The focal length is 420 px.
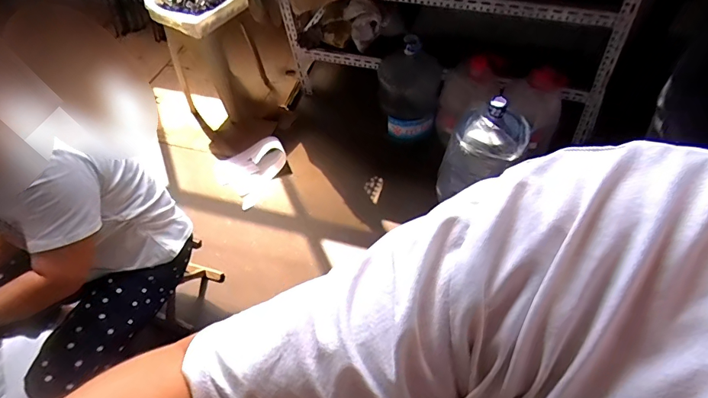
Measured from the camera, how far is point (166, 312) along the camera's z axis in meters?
1.473

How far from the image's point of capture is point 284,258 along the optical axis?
5.166ft

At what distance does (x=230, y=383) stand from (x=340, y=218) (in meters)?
1.488

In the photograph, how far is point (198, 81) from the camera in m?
2.111

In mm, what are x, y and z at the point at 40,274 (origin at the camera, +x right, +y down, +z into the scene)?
(-660, 160, 895)

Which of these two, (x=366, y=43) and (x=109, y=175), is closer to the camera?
(x=109, y=175)

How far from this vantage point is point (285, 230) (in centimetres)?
169.1

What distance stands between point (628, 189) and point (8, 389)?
1.861 m

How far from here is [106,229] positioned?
1039 mm

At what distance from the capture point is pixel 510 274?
5.65 inches

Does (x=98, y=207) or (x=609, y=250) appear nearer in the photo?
(x=609, y=250)

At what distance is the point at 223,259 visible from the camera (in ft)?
5.225

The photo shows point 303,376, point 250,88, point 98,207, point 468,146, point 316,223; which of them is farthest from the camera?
point 250,88

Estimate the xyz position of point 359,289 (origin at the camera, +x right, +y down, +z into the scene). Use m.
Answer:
(0.003, 0.040, 0.187)

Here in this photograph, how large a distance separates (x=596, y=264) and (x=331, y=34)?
1949mm

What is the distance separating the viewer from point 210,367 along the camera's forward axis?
203 mm

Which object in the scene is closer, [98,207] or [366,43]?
[98,207]

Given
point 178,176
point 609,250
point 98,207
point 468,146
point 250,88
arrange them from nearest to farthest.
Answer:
point 609,250 < point 98,207 < point 468,146 < point 178,176 < point 250,88

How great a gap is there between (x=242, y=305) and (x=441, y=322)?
1476 millimetres

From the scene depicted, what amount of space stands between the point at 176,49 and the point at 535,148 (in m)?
1.667

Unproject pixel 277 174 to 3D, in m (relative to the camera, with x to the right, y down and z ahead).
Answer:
(-0.343, -0.107, 1.898)

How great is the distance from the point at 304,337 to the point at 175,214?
1.179 meters

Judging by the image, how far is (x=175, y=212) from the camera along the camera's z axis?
125.9cm
